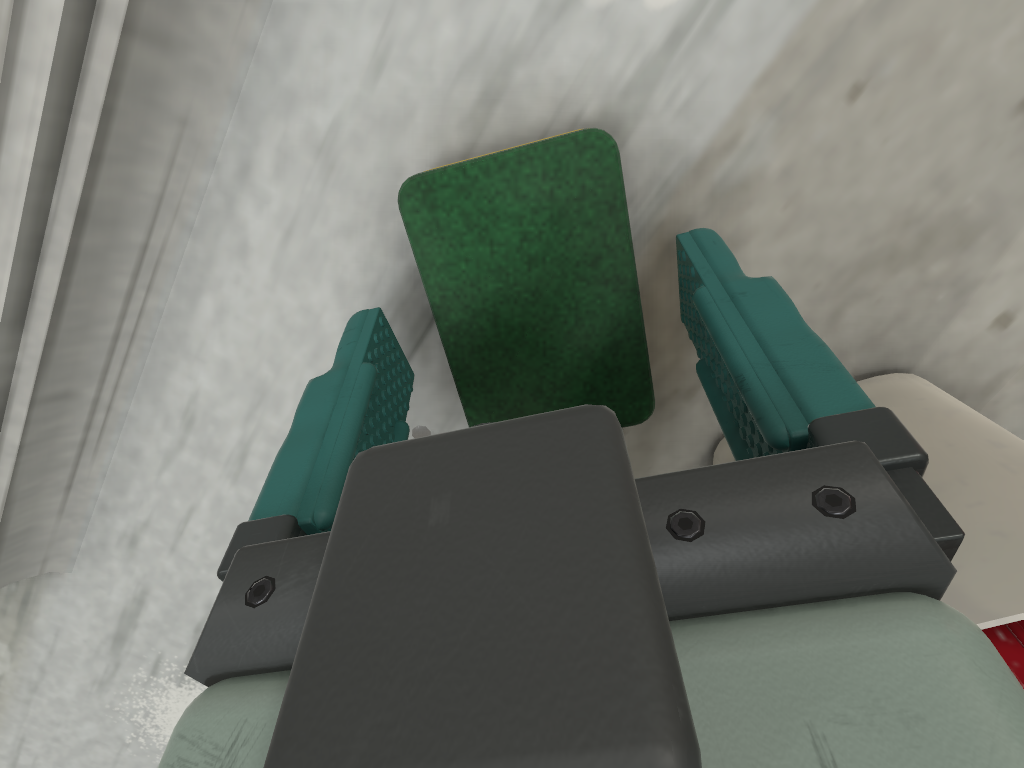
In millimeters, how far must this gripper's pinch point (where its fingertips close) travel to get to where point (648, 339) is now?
62

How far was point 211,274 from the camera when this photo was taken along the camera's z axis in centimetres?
19.7

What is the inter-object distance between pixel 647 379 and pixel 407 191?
0.309 ft

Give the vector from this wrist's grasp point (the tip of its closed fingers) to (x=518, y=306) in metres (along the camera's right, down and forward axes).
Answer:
(-0.004, -0.002, 0.006)

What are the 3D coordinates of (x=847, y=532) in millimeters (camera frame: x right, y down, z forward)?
(39, 17, 61)

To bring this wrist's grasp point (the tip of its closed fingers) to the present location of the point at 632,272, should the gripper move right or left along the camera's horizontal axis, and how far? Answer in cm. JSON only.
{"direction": "right", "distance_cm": 3.0}

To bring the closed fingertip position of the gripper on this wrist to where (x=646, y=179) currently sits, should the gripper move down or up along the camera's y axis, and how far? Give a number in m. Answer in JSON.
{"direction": "up", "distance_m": 0.046}

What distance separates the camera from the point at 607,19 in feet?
0.510

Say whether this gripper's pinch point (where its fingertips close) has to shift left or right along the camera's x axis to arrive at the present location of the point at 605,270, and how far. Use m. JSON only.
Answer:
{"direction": "right", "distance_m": 0.022}

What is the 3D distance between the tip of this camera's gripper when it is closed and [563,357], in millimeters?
21

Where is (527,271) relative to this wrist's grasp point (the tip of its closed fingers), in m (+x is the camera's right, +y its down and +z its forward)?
(-0.001, -0.012, 0.001)

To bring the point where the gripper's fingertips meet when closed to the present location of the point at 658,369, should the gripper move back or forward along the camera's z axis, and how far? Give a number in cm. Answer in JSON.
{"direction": "forward", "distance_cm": 4.7}

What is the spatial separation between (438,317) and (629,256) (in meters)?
0.061

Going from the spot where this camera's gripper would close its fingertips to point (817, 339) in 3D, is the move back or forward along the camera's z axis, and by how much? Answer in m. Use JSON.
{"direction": "back", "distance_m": 0.059}

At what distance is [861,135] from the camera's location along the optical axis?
165 mm

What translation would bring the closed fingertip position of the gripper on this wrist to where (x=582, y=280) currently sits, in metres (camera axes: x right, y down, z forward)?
(0.015, -0.009, 0.001)

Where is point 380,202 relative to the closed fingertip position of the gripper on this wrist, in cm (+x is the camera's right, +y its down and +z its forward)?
(-5.2, -4.1, 2.5)

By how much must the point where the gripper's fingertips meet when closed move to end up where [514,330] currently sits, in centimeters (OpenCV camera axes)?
(-0.5, 0.5, 0.9)

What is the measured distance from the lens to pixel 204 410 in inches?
8.79

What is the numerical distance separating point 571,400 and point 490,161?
79 mm
